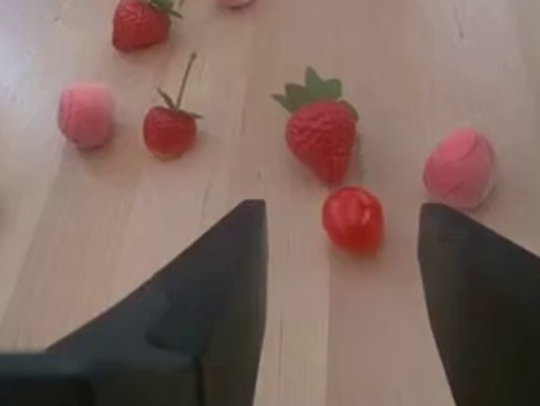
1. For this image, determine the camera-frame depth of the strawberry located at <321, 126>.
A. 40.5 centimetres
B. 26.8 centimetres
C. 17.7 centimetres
B
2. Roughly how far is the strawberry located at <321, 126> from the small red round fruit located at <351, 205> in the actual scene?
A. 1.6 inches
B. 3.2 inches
A
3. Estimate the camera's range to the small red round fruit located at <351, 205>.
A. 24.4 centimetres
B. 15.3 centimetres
A
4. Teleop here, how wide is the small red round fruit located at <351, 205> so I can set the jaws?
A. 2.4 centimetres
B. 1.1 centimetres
A
